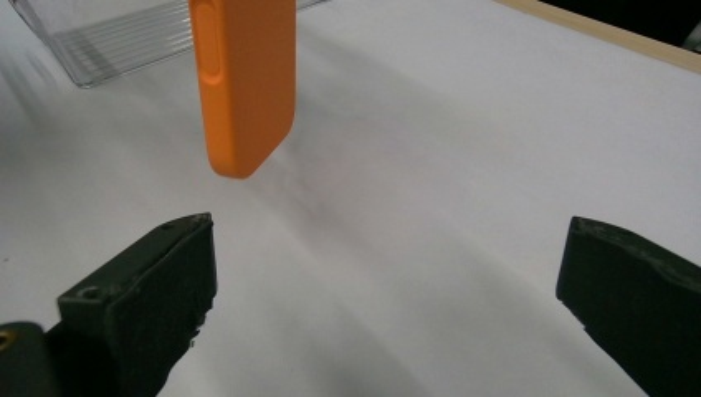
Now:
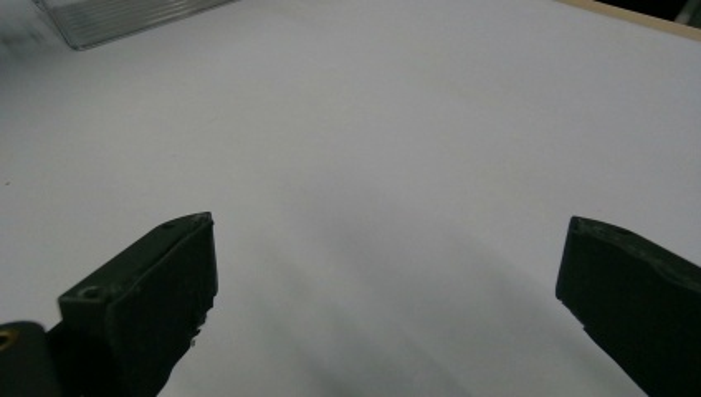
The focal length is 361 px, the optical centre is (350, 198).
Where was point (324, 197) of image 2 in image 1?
[355, 286]
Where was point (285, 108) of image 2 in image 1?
[307, 166]
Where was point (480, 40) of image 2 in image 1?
[513, 83]
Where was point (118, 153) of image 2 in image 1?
[126, 220]
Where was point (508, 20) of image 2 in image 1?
[541, 58]
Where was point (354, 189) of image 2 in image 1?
[387, 276]
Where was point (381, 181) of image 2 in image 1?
[415, 266]
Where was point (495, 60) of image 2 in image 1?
[530, 109]
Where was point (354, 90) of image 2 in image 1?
[381, 144]
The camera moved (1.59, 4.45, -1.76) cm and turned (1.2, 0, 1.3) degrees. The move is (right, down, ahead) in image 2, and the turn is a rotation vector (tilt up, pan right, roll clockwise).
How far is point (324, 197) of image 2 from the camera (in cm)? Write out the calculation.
Same point in image 1: (355, 286)
Lens distortion: small
Without the rotation = (355, 286) rotated by (-1.2, 0, -1.3) degrees = (357, 294)
Shift in y = 294 - 197 = 97 px
Pixels from centre = 294 - 198 = 96 px
Depth = (focal length * move down - pixels from centre * move ahead) / shift = (361 * 4.45 - 96 * (-1.76)) / 97 = (1606.45 - (-168.96)) / 97 = 1775.41 / 97 = 18.3 cm
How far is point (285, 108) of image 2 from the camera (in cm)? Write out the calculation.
Same point in image 1: (307, 166)
Lens distortion: small
Without the rotation = (307, 166) rotated by (-1.2, 0, -1.3) degrees = (306, 175)
Shift in y = 175 - 108 = 67 px
Pixels from centre = 175 - 198 = -23 px
Depth = (focal length * move down - pixels from centre * move ahead) / shift = (361 * 4.45 - (-23) * (-1.76)) / 67 = (1606.45 - 40.48) / 67 = 1565.97 / 67 = 23.4 cm
